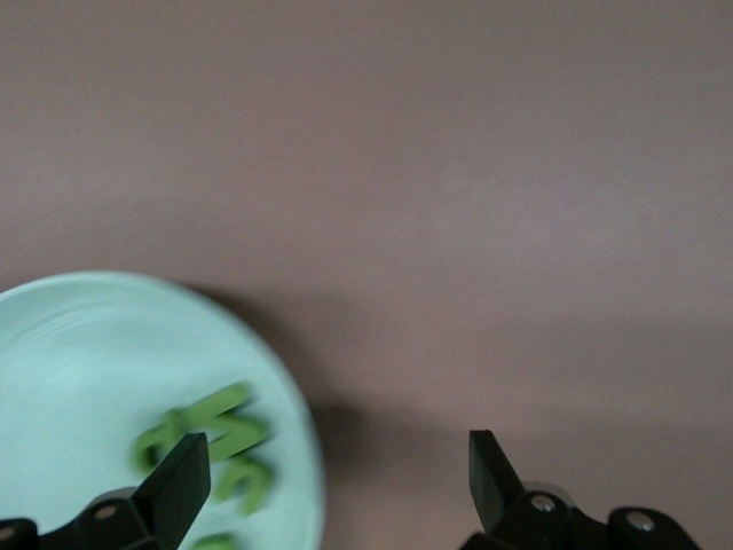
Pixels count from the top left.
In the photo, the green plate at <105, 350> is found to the left of the gripper.
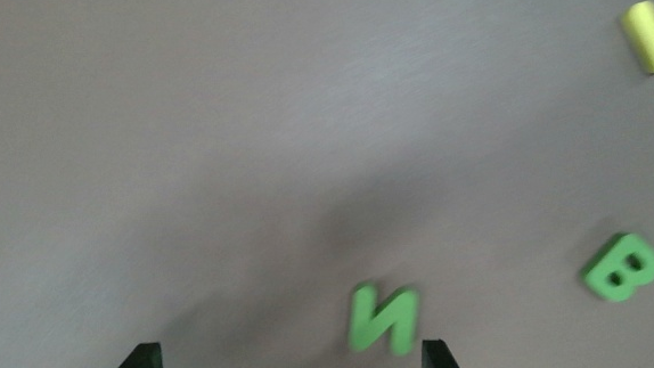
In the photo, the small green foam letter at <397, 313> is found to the right of the gripper.
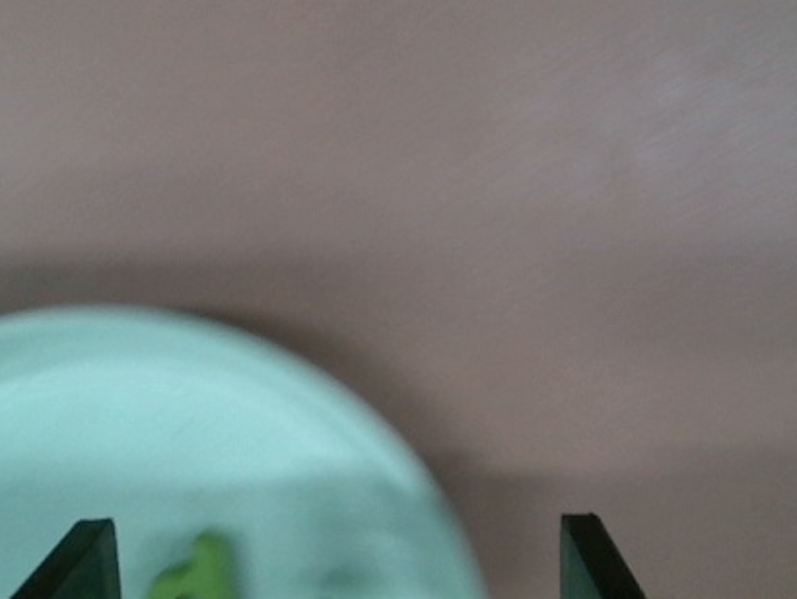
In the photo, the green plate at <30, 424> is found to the left of the gripper.
